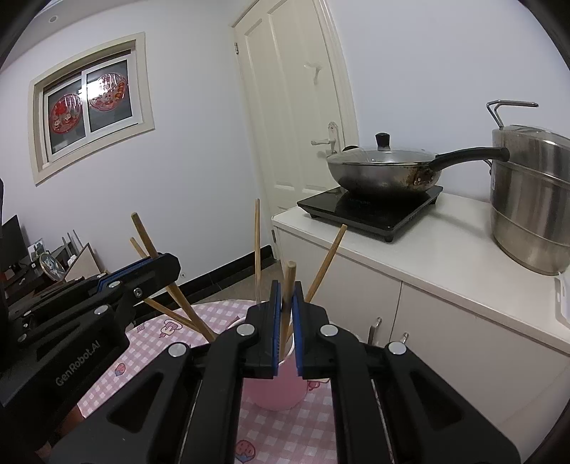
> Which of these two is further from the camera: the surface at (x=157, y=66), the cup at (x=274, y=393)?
surface at (x=157, y=66)
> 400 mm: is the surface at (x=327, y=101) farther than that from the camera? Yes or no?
Yes
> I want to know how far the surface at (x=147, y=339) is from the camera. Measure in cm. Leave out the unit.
33.8
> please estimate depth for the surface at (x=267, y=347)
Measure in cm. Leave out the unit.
7.2
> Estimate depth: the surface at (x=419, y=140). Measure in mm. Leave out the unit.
604
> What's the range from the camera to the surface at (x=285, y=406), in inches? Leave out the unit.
8.0
